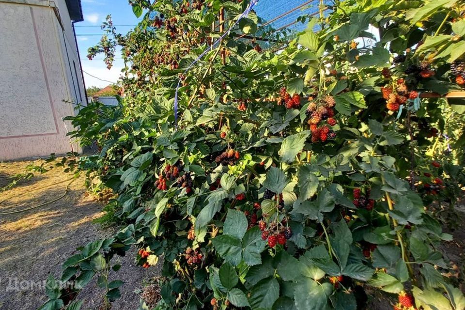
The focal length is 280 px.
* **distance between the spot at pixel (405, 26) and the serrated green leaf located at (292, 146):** 40.0 centimeters
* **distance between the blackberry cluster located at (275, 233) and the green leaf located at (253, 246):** 5.6 centimeters
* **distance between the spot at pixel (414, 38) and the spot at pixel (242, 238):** 65.5 centimeters
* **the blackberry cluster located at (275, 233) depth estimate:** 60.3 centimeters
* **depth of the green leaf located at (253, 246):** 59.3 centimeters
